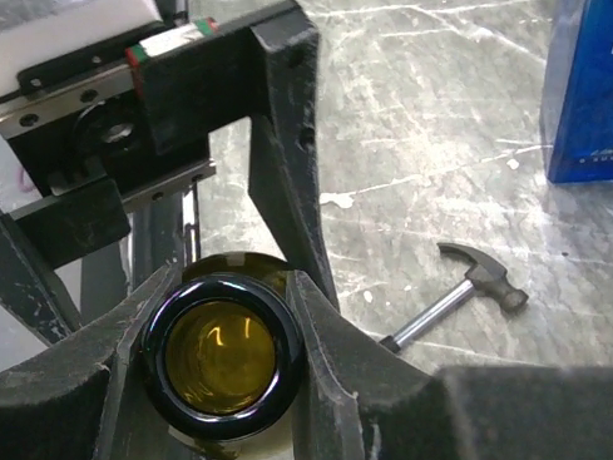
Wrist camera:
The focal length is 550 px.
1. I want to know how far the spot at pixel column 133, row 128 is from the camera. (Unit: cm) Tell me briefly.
Close to 20.2 cm.
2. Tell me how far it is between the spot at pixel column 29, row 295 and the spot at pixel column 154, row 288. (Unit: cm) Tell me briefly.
~7.9 cm
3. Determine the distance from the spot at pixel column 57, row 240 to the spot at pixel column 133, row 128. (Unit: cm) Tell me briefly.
About 5.5 cm.
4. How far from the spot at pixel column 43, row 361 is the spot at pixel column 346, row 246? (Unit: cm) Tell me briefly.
Close to 35.2 cm.
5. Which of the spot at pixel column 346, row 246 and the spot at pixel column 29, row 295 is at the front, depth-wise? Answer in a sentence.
It's the spot at pixel column 29, row 295.
